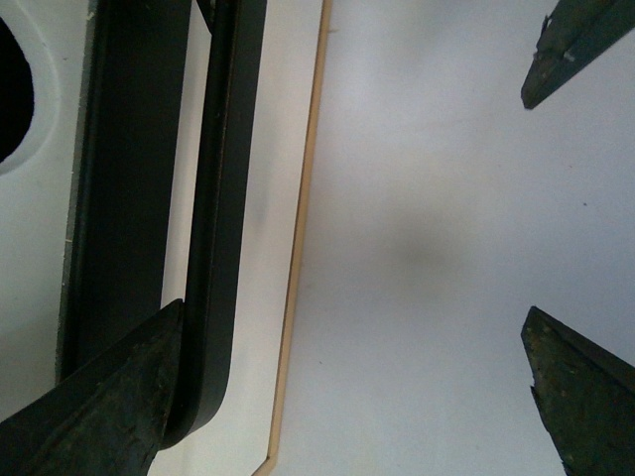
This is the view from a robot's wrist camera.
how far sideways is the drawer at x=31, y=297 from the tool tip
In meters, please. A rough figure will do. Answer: Roughly 0.07 m left for the drawer at x=31, y=297.
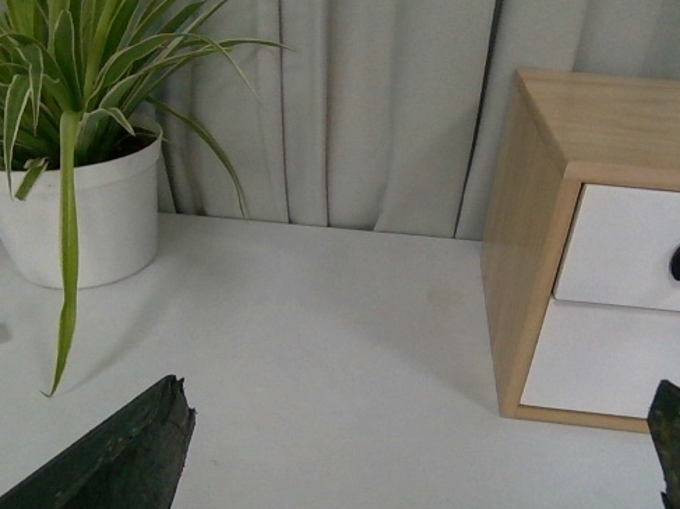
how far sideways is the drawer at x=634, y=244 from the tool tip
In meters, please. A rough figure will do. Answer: Roughly 0.16 m right for the drawer at x=634, y=244.
